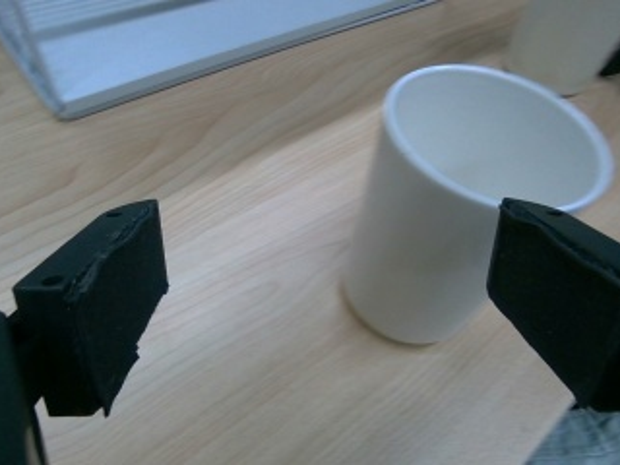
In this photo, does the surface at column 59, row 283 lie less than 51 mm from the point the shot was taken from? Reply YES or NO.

NO.

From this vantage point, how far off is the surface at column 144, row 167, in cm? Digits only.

25.2

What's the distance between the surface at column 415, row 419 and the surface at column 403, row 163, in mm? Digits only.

114

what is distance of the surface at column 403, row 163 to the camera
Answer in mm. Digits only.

130

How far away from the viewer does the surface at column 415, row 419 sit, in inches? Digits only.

7.1

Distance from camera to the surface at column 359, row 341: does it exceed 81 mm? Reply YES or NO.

YES.

